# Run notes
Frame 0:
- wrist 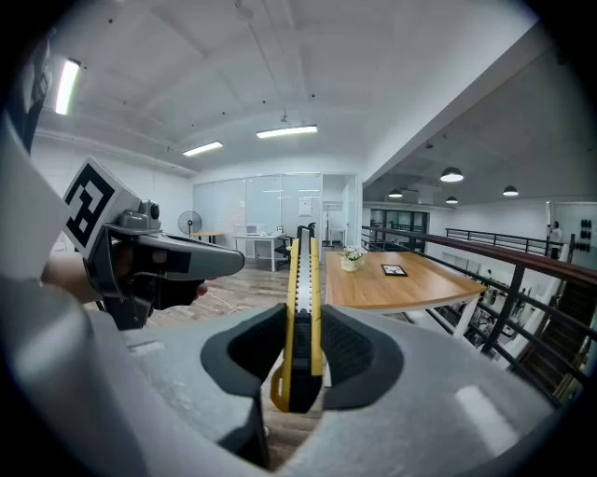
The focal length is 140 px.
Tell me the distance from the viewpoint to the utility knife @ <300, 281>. ~0.12 m
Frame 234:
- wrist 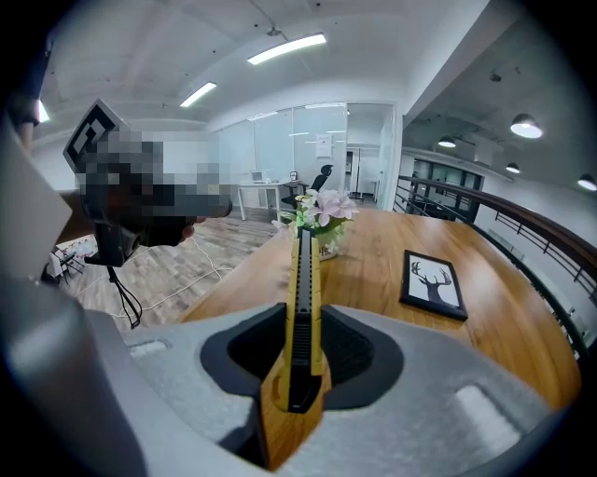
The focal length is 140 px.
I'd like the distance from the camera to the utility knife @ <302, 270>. ~0.12 m
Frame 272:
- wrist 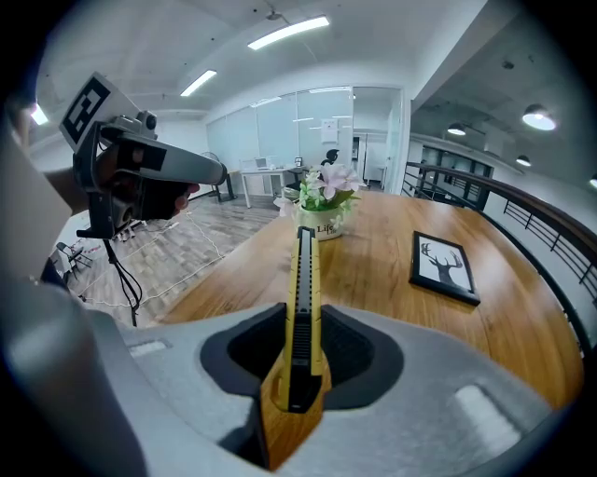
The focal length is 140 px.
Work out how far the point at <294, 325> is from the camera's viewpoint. ~0.10 m
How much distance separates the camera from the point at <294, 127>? ~2.63 m
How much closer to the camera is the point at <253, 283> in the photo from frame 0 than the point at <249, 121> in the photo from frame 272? 0.49 m
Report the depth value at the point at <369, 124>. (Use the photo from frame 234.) ~3.16 m
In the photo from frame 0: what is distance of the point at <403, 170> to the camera ~4.10 m
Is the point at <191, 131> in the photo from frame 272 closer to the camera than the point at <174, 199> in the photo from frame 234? no
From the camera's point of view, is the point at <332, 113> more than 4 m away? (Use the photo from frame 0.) no
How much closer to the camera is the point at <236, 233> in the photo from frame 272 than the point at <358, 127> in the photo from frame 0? 0.69 m
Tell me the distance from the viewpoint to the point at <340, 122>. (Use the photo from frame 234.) ~2.31 m
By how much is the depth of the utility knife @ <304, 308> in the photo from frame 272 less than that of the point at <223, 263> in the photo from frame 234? 1.47 m
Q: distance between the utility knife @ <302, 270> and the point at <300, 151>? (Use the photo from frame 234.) ~3.31 m
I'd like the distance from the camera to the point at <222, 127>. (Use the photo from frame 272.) ~3.22 m
